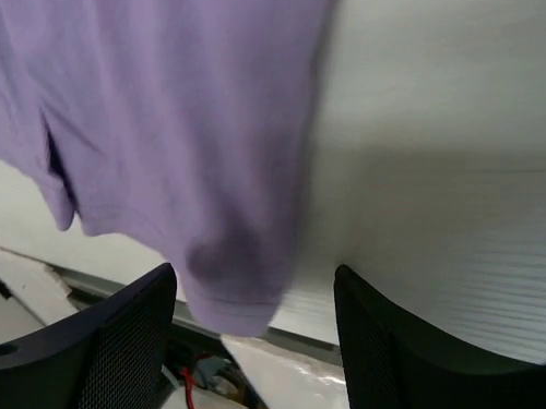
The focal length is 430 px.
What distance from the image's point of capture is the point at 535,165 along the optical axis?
0.274 ft

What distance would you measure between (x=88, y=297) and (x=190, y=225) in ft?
0.790

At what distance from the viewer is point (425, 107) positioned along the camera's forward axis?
88 millimetres

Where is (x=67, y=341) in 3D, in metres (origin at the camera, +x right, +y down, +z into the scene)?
(-0.039, 0.026, 0.080)

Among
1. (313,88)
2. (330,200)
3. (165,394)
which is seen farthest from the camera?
(165,394)

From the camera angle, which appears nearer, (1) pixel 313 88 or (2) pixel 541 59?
(2) pixel 541 59

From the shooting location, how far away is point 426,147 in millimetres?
94

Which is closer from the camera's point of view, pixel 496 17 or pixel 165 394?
pixel 496 17

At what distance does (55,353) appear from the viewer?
0.072m

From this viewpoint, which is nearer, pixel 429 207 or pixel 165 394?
pixel 429 207

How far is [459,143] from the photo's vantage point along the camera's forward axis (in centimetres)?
8.9

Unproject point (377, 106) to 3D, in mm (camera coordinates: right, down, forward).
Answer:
(23, -21, 94)

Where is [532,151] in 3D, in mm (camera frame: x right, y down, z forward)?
(50, -10, 82)

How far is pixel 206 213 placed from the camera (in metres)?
0.145

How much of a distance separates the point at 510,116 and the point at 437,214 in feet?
0.104

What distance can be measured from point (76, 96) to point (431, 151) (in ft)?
0.390

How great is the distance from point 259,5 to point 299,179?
4.8 centimetres

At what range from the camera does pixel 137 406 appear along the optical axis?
0.104m

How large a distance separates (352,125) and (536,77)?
3.8cm

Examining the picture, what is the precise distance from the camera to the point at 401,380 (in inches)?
2.88

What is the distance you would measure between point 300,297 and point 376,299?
0.200 ft

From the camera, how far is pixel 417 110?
0.089 metres

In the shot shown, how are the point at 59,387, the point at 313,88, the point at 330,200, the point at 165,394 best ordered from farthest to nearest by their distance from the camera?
the point at 165,394 > the point at 330,200 > the point at 313,88 > the point at 59,387
